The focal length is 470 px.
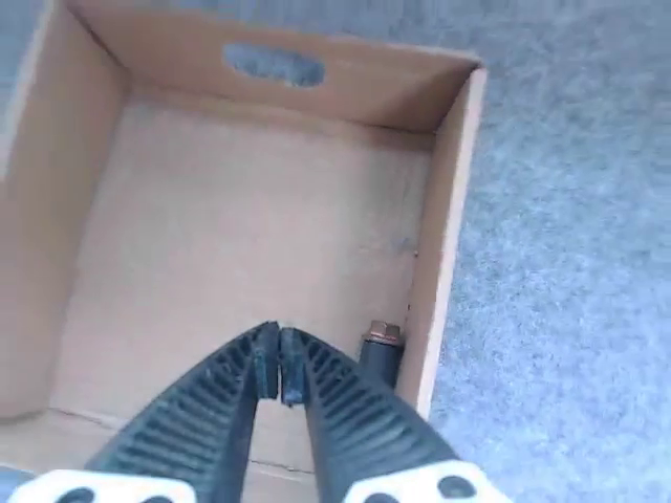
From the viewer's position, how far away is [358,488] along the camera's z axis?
7.4 cm

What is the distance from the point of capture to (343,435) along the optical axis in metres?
0.089

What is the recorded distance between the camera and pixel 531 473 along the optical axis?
22.7cm

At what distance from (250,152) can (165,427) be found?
194mm

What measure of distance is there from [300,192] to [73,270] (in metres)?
0.125

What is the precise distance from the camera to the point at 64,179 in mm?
228

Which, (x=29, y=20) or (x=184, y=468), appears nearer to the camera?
(x=184, y=468)

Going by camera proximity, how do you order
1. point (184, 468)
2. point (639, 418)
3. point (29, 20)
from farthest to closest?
point (29, 20)
point (639, 418)
point (184, 468)

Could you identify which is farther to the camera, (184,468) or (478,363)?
(478,363)

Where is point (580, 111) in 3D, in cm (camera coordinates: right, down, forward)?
(13.3, -7.0, 25.2)

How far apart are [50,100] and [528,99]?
0.769ft

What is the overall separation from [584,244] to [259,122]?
18.2cm

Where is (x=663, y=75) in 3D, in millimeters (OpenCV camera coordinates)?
(178, -89, 252)

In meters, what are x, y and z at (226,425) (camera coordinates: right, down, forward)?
(-0.019, 0.034, 0.090)

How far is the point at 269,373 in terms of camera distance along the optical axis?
0.115 metres

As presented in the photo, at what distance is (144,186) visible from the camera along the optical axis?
0.866 feet

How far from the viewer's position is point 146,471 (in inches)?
3.08

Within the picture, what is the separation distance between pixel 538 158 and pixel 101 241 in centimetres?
23.7

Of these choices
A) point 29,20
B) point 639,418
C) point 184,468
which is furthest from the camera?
point 29,20

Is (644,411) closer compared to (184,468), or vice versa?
(184,468)

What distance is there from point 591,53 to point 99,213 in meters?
0.278

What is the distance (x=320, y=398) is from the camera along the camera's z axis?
10.0 centimetres

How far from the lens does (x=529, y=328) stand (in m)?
0.237
